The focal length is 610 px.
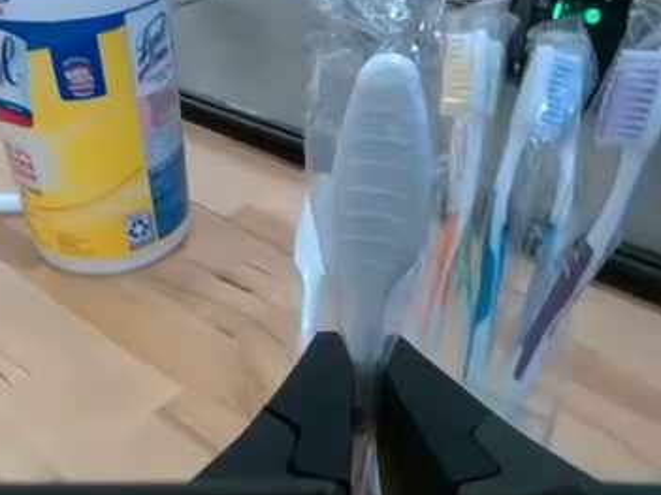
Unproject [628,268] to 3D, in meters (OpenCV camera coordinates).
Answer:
(0.186, 0.013, 0.393)

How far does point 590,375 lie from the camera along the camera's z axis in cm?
33.8

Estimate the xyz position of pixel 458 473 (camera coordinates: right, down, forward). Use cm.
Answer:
(1.3, 2.3, 6.1)

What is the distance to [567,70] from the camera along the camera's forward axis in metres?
0.229

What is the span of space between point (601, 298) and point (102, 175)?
12.22 inches

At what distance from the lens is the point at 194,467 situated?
0.921 feet

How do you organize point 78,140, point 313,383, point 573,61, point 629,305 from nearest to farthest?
point 313,383 → point 573,61 → point 78,140 → point 629,305

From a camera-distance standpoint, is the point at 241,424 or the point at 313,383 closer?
the point at 313,383

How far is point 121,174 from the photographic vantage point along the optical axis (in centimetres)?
34.9

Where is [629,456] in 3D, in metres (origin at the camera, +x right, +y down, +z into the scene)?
(0.142, 0.100, 0.297)

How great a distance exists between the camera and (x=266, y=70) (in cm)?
302.4

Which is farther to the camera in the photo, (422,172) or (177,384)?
(177,384)

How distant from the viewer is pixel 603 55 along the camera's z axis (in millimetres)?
2693

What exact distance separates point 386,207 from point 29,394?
284 millimetres

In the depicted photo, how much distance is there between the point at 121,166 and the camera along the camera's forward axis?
0.346 meters

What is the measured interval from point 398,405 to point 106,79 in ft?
0.945

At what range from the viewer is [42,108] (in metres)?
0.313

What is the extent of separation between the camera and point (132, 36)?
31.4 cm

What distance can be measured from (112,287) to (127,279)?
0.011 meters

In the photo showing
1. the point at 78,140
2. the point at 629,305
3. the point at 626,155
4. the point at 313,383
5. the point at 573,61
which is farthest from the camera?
the point at 629,305

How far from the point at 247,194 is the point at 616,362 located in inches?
10.90

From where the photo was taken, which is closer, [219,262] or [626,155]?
[626,155]

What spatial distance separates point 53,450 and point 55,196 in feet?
0.474
